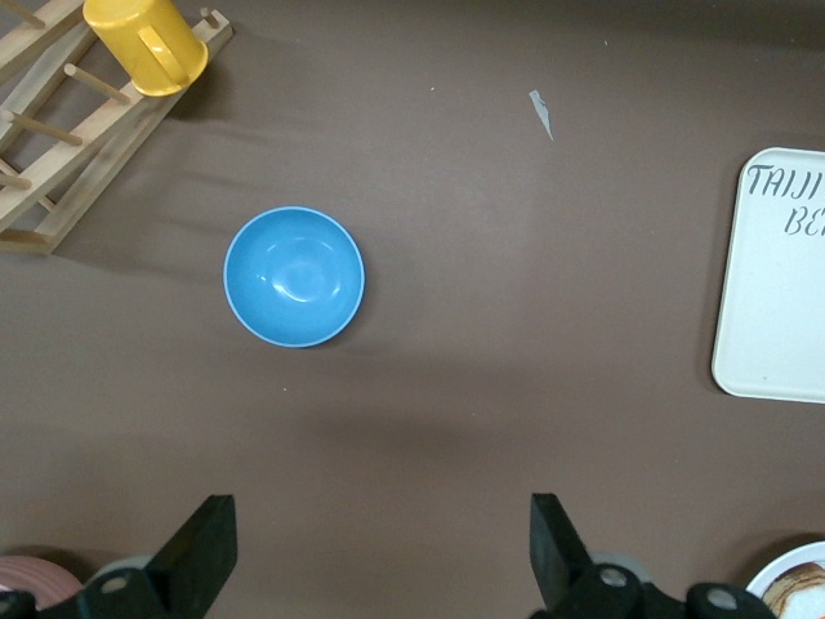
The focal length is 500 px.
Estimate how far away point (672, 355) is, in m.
0.545
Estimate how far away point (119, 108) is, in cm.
46.3
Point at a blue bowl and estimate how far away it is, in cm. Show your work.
Pixel: (294, 277)
Edges: (223, 277), (365, 277)
Span in the image = 365 − 223 = 142 px
Physical span ≈ 13.7 cm
Depth = focal length × physical span ÷ span in the image = 500 × 13.7 ÷ 142 = 48.2 cm
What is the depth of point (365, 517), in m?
0.558
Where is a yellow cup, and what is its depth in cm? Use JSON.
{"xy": [146, 45], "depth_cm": 40.5}
